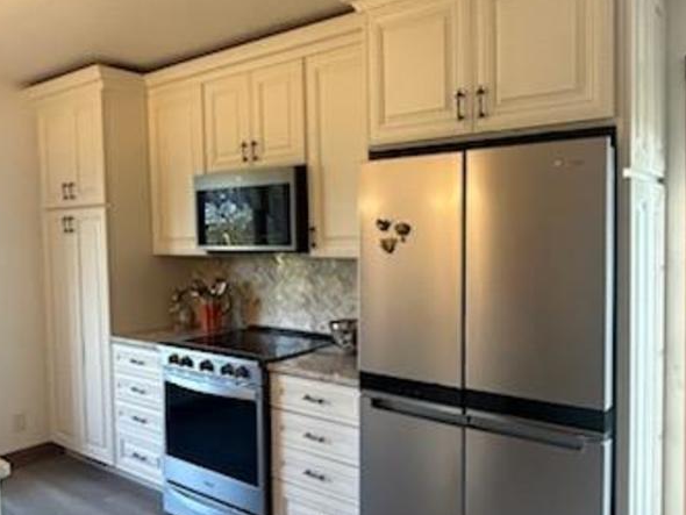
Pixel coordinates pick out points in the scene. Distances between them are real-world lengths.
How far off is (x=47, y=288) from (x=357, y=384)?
2704mm

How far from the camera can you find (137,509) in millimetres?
3426

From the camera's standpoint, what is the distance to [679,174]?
7.93 feet

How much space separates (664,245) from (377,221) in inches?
45.1

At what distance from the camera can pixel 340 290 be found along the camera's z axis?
135 inches

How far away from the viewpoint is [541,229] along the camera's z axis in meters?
1.98

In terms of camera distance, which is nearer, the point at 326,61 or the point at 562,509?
the point at 562,509

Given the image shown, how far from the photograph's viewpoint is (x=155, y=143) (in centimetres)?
389

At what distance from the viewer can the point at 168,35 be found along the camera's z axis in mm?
3241

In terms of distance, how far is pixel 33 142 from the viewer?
4.21 metres

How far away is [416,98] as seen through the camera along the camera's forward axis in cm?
231

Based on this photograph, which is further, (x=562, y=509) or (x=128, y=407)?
(x=128, y=407)

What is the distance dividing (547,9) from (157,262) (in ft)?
9.34

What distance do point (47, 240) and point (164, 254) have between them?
0.94m

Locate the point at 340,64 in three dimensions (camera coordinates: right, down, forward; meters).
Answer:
(-0.01, -0.92, 2.92)

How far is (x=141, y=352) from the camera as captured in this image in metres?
3.59

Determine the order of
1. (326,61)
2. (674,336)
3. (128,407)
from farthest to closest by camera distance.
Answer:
1. (128,407)
2. (326,61)
3. (674,336)

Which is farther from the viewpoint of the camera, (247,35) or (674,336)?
(247,35)

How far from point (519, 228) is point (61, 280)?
3229 millimetres

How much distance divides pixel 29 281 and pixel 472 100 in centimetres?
337

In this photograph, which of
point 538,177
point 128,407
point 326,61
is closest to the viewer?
point 538,177

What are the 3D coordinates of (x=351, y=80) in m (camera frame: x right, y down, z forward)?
(0.04, -0.83, 2.89)

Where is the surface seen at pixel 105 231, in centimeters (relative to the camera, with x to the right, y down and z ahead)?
(-143, -15, 371)
